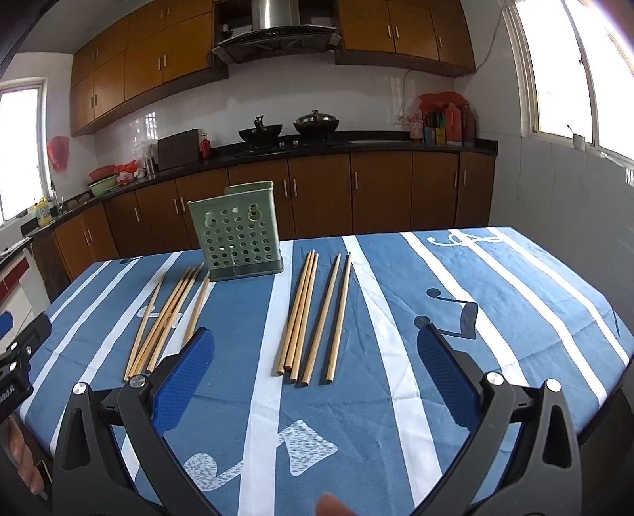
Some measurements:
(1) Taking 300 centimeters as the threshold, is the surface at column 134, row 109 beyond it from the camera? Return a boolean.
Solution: false
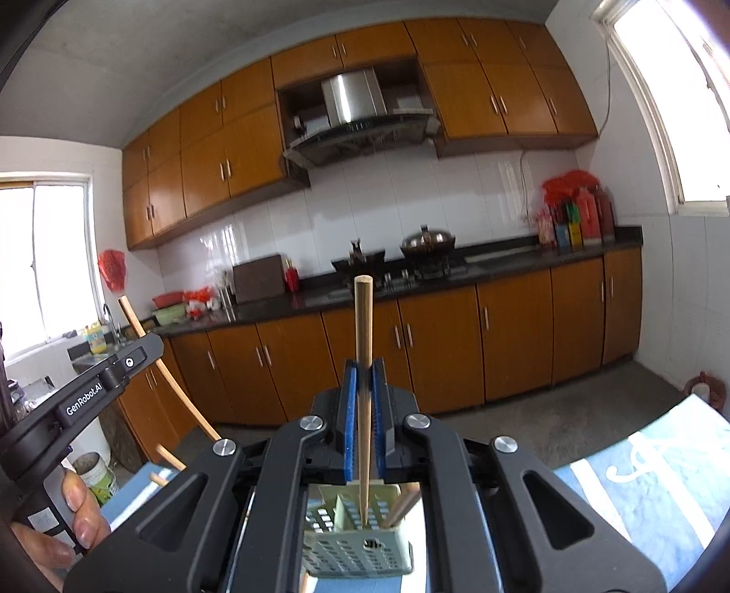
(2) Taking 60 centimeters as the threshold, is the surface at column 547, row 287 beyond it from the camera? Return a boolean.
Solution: true
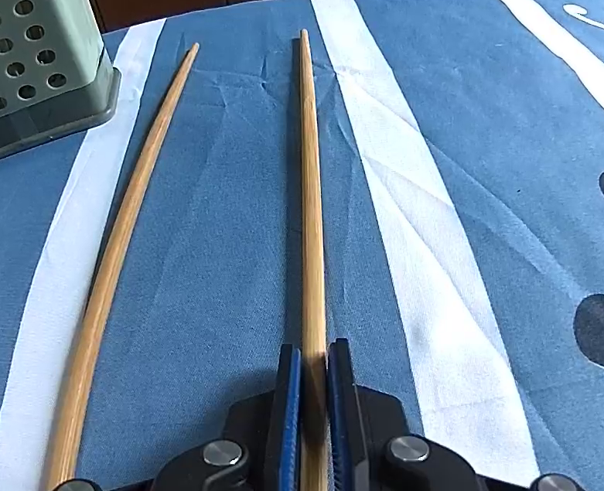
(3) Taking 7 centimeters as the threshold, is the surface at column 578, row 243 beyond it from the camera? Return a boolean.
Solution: true
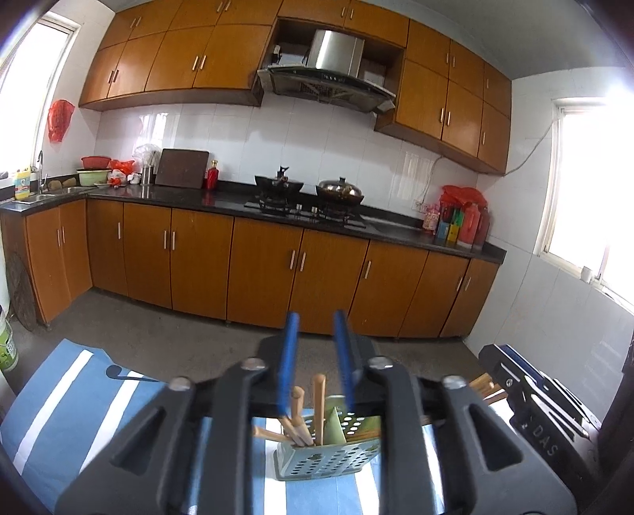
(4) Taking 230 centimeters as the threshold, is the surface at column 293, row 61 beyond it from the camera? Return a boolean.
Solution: false
